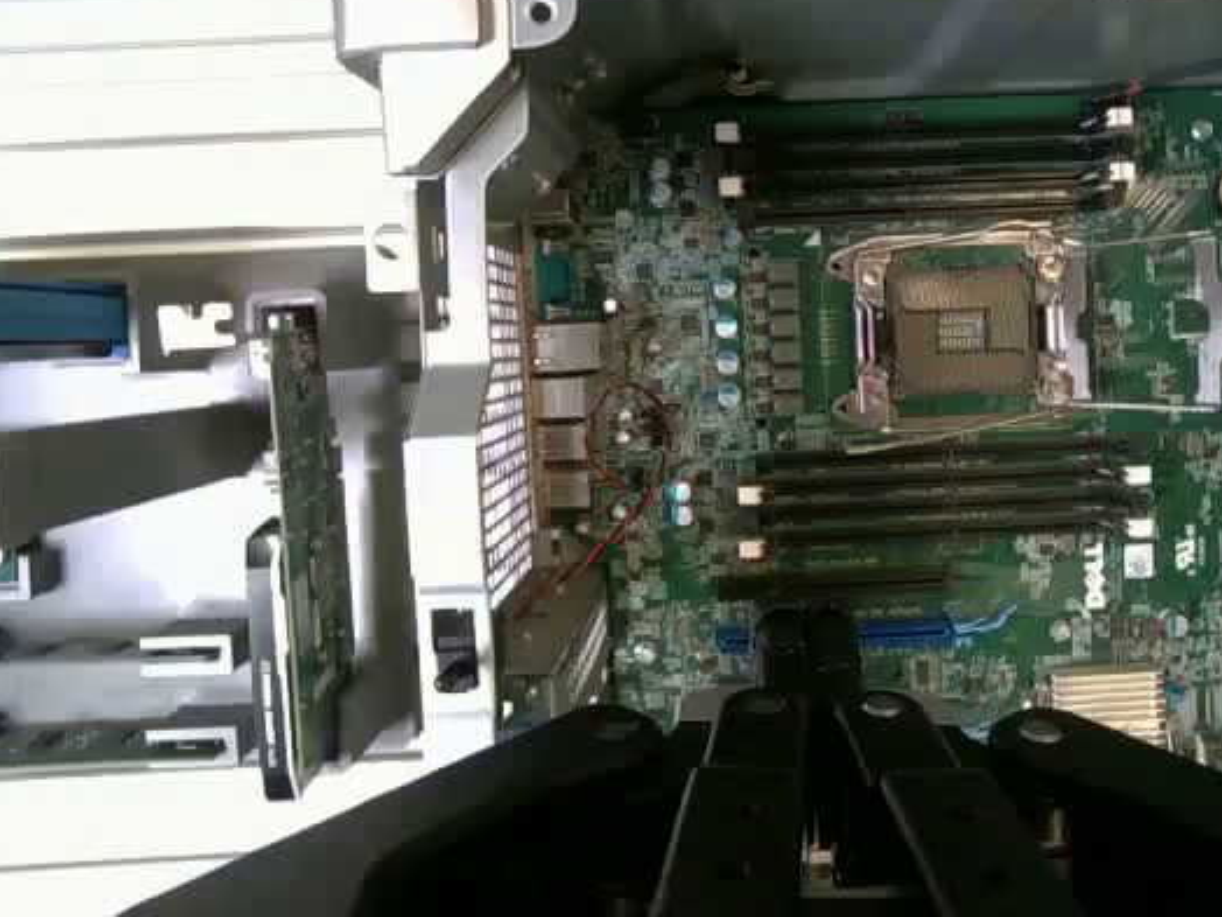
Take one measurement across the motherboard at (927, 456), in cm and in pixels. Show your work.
Actual size: about 23.4 cm
Endpoints: (919, 101), (934, 696)
Size in pixels = sqrt((934 - 919)^2 + (696 - 101)^2) = 595 px
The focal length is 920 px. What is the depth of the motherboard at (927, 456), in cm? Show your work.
Depth = focal length * actual size / size in pixels = 920 * 23.4 / 595 = 36.2 cm
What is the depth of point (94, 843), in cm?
38.1
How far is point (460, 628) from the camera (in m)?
0.210
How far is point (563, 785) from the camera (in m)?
0.089
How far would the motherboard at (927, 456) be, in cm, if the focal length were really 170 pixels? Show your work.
Depth = focal length * actual size / size in pixels = 170 * 23.4 / 595 = 6.7 cm
